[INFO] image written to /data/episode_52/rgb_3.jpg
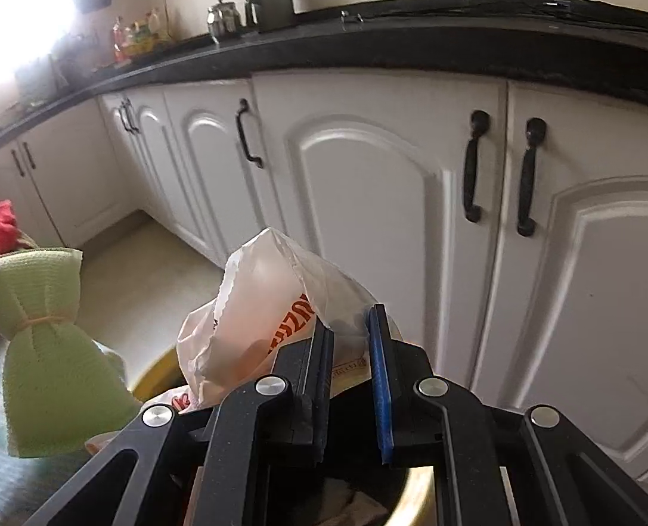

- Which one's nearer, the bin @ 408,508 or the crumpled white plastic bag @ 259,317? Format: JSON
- {"answer": "crumpled white plastic bag"}
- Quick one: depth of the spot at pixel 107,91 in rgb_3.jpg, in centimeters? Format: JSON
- {"answer_cm": 108.5}
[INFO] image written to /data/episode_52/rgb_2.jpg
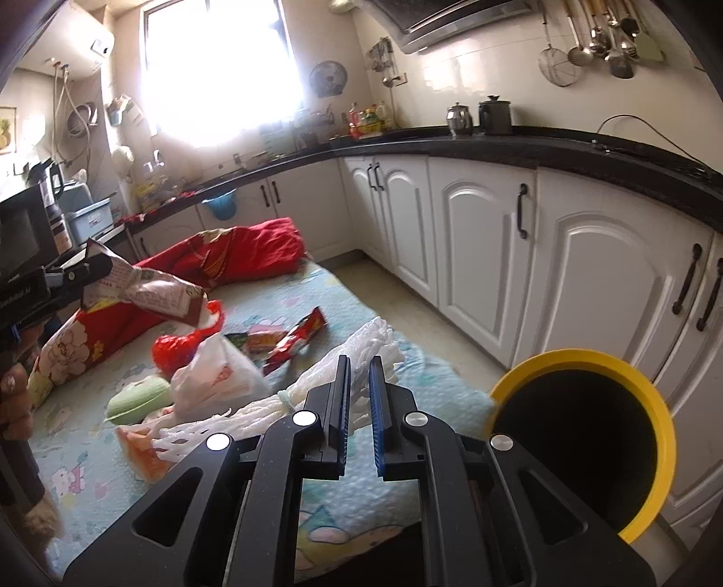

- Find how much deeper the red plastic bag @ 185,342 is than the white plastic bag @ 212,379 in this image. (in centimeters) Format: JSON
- {"answer_cm": 9.7}
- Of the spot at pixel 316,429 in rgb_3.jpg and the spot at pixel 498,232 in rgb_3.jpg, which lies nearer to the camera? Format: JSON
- {"answer": "spot at pixel 316,429 in rgb_3.jpg"}
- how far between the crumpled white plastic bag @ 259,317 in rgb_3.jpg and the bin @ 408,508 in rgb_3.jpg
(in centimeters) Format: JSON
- {"answer_cm": 17.2}
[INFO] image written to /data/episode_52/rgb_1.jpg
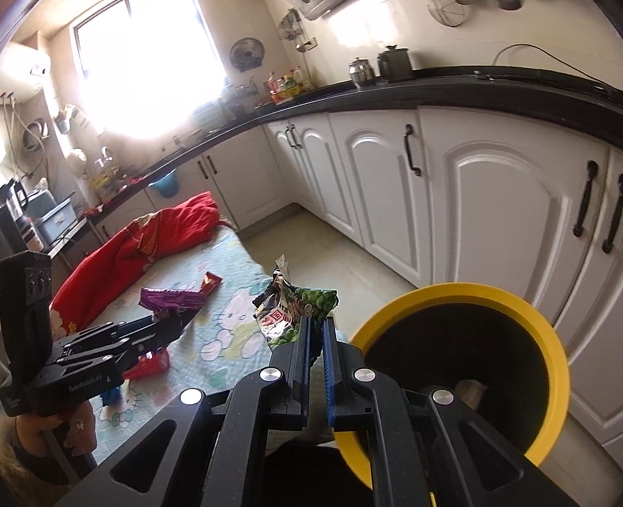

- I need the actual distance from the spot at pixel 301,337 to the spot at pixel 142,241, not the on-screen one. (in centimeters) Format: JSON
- {"answer_cm": 58.1}
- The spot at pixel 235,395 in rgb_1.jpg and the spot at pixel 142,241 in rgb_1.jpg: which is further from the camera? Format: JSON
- {"answer": "spot at pixel 142,241 in rgb_1.jpg"}
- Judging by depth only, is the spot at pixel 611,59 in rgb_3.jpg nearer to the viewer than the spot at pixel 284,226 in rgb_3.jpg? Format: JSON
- {"answer": true}
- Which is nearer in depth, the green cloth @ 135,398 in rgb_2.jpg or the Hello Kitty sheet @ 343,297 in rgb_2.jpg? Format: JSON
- {"answer": "green cloth"}
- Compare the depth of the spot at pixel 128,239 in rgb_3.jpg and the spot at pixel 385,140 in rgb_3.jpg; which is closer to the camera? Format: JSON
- {"answer": "spot at pixel 385,140 in rgb_3.jpg"}
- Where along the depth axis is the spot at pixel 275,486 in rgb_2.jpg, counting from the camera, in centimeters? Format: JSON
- {"answer_cm": 5.1}
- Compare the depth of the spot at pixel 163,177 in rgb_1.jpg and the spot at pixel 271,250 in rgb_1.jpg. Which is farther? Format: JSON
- {"answer": "spot at pixel 271,250 in rgb_1.jpg"}
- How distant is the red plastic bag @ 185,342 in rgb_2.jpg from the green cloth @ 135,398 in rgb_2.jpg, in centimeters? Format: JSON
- {"answer_cm": 11.5}
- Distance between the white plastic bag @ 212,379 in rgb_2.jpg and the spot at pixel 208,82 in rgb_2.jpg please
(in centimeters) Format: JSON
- {"answer_cm": 218.6}
